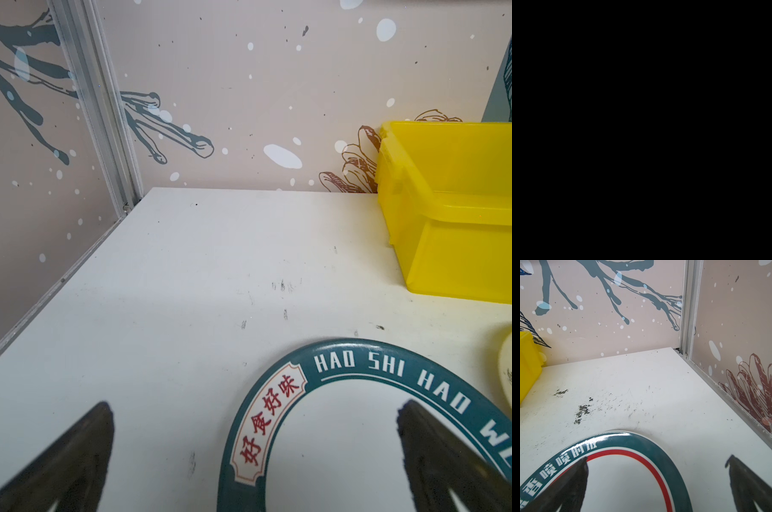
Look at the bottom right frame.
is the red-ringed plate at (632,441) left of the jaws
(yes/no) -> Yes
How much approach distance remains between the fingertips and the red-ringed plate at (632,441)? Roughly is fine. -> 9 centimeters from the fingertips.
